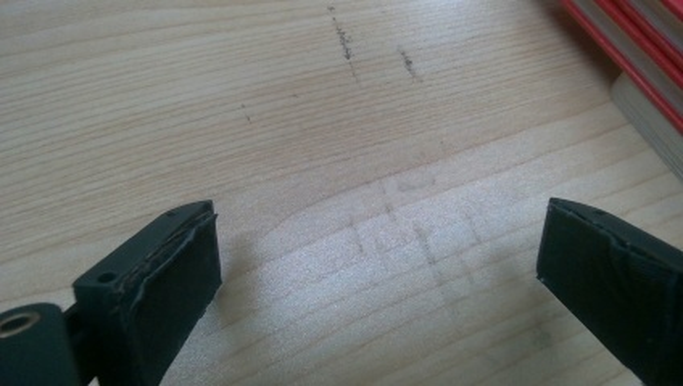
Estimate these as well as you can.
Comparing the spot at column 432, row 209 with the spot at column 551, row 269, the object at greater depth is the spot at column 432, row 209.
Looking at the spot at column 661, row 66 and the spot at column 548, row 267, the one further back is the spot at column 661, row 66.
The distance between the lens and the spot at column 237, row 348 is 0.10m.
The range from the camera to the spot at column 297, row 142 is 0.12m.
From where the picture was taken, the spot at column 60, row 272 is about 0.11m away.
